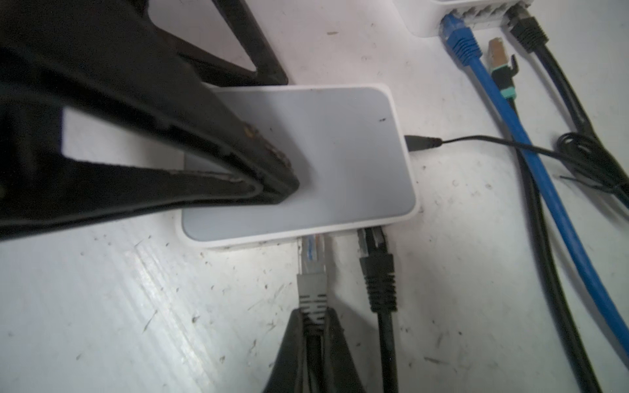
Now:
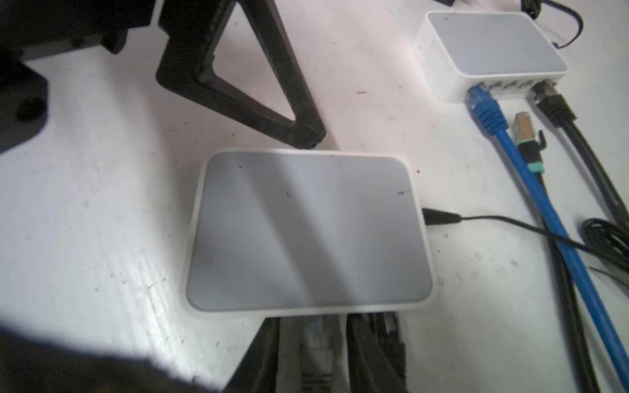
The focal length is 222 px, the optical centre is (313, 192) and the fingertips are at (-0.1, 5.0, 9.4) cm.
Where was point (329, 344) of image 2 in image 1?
[323, 270]
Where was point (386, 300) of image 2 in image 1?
[372, 217]
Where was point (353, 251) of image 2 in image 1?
[339, 178]
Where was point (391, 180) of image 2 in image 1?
[373, 109]
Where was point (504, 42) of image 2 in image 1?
out of view
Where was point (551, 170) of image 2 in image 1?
[523, 95]
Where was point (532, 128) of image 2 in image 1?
[504, 53]
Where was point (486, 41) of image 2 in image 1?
out of view
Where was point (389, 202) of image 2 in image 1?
[372, 129]
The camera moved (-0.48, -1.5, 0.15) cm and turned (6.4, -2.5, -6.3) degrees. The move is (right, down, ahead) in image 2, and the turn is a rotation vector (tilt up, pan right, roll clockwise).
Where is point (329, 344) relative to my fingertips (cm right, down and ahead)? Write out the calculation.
Match in image 1: (323, 270)
Lens distortion: small, but non-square pixels can throw off triangulation
Depth by eye ≈ 8.7 cm
Right of the camera ≈ 0.6 cm
Down from the camera ≈ 5.6 cm
From the fingertips = (right, down, depth) - fingertips = (0.6, 5.6, 8.7) - (-0.1, 5.0, 9.4) = (0.7, 0.6, -0.7) cm
Would closing now pinch that exact spot? yes
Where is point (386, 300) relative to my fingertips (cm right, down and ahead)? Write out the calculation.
Match in image 1: (372, 217)
Lens distortion: small, but non-square pixels can throw off triangulation
Depth by eye ≈ 8.9 cm
Right of the camera ≈ 2.9 cm
Down from the camera ≈ 4.1 cm
From the fingertips = (right, down, depth) - fingertips = (2.9, 4.1, 8.9) - (-0.1, 5.0, 9.4) = (3.0, -0.9, -0.5) cm
Would closing now pinch that exact spot? maybe
